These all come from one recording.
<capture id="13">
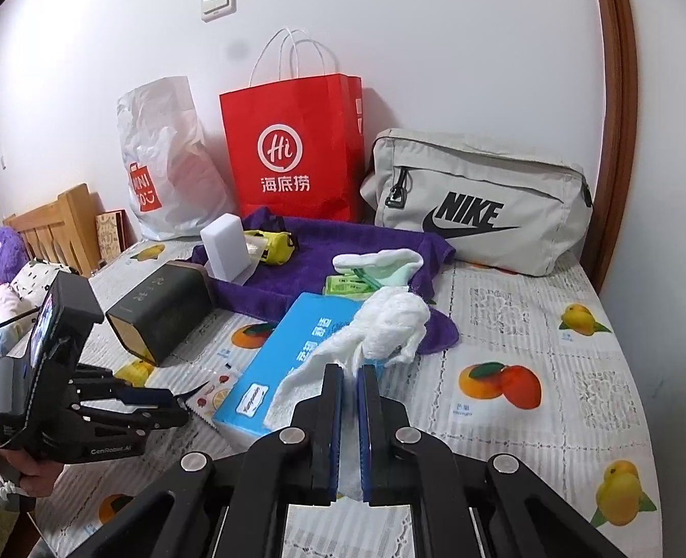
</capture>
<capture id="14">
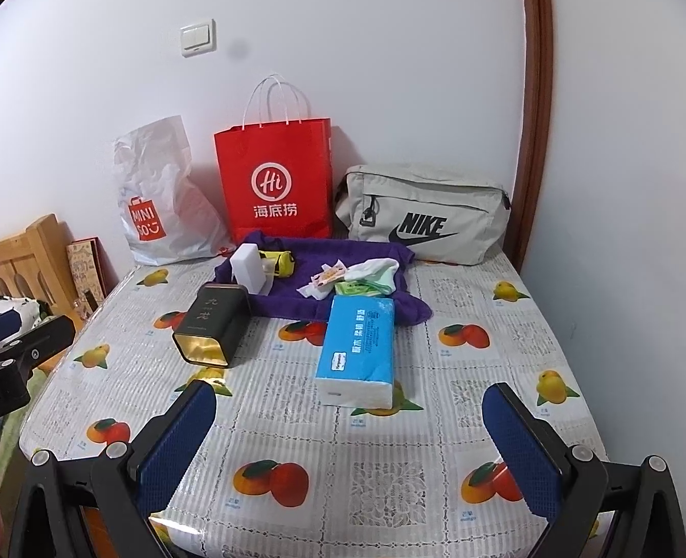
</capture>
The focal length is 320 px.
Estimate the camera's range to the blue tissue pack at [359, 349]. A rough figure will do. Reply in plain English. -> In this image, the depth of the blue tissue pack at [359, 349] is roughly 0.37 meters.
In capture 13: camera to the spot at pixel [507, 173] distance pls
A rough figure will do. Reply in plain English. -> The estimated depth of the spot at pixel [507, 173] from the camera is 0.39 meters.
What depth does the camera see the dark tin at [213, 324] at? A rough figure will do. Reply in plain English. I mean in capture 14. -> The distance from the camera to the dark tin at [213, 324] comes out to 0.41 meters.
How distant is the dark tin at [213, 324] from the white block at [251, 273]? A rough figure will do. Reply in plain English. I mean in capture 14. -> As the crow flies, the white block at [251, 273] to the dark tin at [213, 324] is 0.13 meters.
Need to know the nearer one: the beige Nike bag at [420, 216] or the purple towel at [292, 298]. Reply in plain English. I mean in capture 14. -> Of the beige Nike bag at [420, 216] and the purple towel at [292, 298], the lower depth value goes to the purple towel.
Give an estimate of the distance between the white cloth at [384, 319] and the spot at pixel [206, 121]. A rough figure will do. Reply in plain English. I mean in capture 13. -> Going straight from the white cloth at [384, 319] to the spot at pixel [206, 121] covers 0.71 meters.
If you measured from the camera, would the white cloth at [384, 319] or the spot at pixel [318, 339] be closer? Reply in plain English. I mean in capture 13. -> Of the spot at pixel [318, 339] and the white cloth at [384, 319], the one nearer the lens is the white cloth at [384, 319].
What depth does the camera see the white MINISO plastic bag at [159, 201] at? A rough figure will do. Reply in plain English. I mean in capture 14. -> The photo places the white MINISO plastic bag at [159, 201] at a depth of 0.55 meters.
